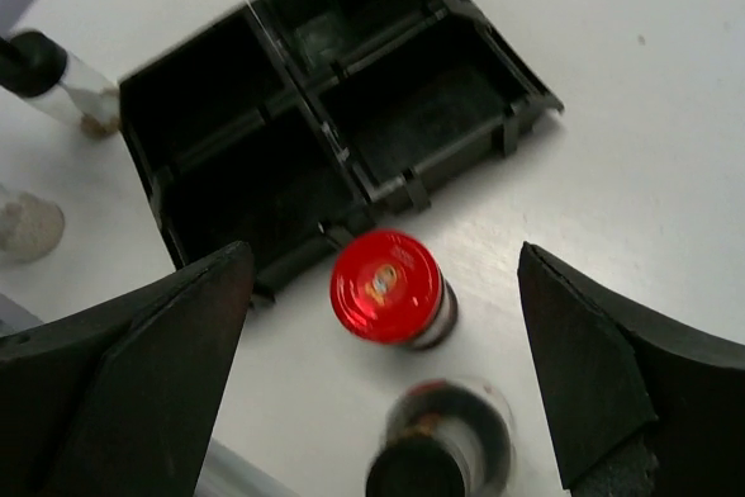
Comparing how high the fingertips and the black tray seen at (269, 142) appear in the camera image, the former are lower.
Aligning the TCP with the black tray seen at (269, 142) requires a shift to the left.
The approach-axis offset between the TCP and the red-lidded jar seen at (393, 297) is 56 mm.
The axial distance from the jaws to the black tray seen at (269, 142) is 231 mm.
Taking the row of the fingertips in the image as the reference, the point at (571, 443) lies below it.
